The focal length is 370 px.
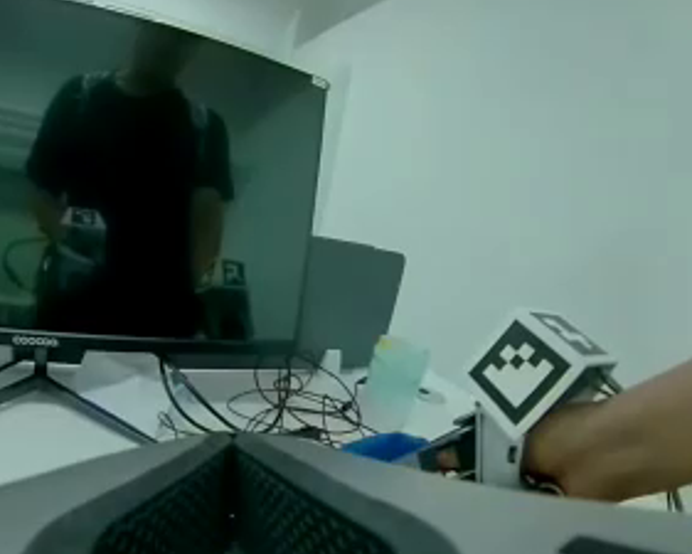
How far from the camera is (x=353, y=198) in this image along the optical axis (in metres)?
2.150

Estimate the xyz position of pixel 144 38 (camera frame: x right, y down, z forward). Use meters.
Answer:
(-0.197, -0.255, 0.303)

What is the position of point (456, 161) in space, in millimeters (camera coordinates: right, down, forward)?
(508, -505, 1660)

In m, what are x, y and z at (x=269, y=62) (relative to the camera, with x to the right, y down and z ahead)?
(-0.081, -0.262, 0.406)

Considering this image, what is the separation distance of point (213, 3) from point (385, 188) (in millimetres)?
2087

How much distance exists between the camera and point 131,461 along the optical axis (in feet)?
0.255

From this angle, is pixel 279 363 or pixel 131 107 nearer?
pixel 131 107

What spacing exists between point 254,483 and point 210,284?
0.325 meters

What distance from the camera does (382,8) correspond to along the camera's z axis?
2.109 m

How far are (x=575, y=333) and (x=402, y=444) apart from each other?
0.554 feet

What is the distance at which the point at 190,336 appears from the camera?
0.384 metres

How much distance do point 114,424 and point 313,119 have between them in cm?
44.7

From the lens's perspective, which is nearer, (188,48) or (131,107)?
(131,107)

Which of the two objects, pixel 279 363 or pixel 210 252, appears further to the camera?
pixel 279 363

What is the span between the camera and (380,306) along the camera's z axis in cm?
74.4

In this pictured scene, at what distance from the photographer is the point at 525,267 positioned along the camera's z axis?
4.547ft

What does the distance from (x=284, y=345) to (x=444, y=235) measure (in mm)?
1330

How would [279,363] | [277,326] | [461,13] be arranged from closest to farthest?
[277,326] < [279,363] < [461,13]

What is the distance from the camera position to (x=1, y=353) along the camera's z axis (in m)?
0.346

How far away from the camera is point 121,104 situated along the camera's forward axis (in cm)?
29.9

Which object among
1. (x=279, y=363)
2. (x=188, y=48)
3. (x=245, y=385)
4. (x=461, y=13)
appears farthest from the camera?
(x=461, y=13)

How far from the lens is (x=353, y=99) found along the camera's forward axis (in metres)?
2.245
